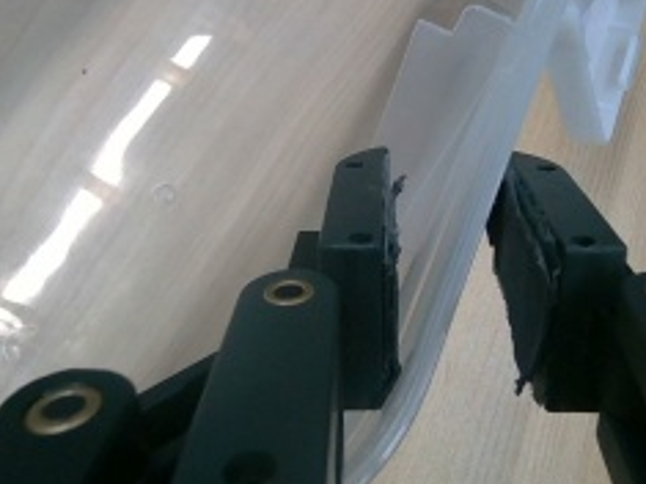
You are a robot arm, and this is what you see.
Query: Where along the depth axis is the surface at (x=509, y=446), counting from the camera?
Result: around 17.3 cm
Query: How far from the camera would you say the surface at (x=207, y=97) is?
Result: around 20.6 cm
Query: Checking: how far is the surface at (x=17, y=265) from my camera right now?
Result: around 17.9 cm
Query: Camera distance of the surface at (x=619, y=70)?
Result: around 16.1 cm
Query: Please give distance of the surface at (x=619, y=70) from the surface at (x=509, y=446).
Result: around 11.5 cm
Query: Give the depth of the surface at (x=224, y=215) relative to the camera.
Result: around 19.1 cm
